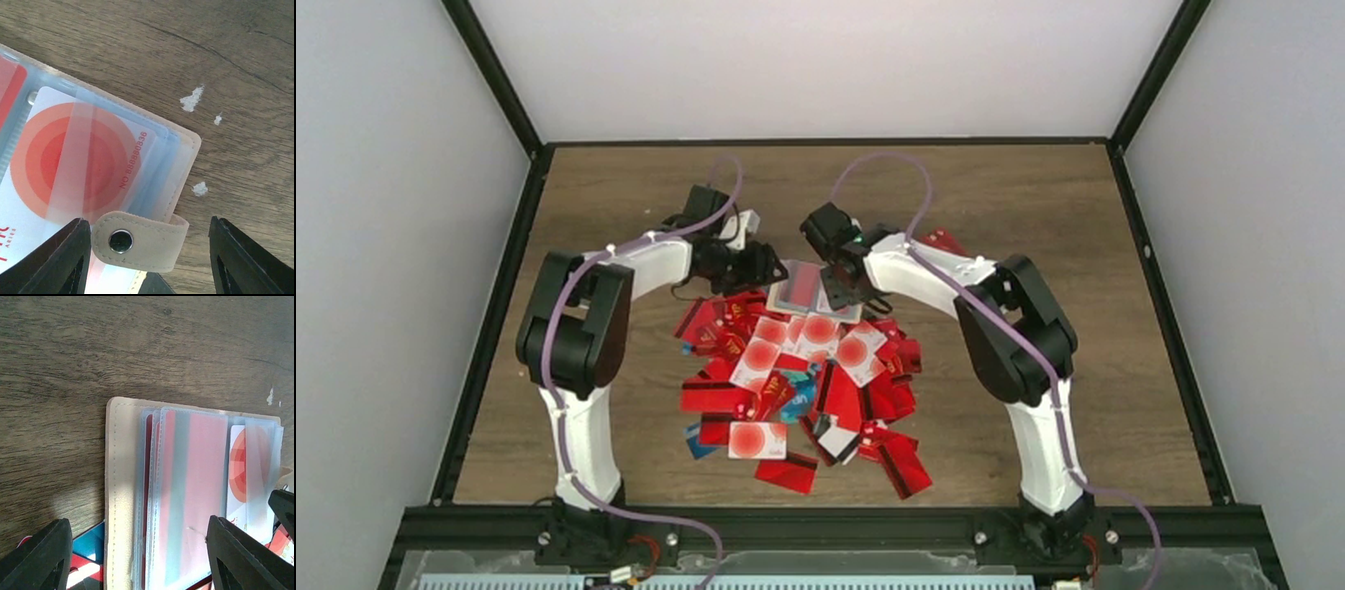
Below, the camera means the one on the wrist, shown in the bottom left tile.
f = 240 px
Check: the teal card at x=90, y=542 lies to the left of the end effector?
Yes
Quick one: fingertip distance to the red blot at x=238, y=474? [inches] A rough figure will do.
The fingertips are 4 in from the red blot at x=238, y=474.
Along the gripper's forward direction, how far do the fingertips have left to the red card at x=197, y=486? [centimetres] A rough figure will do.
Around 3 cm to go.
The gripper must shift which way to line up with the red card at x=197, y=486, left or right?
Should be right.
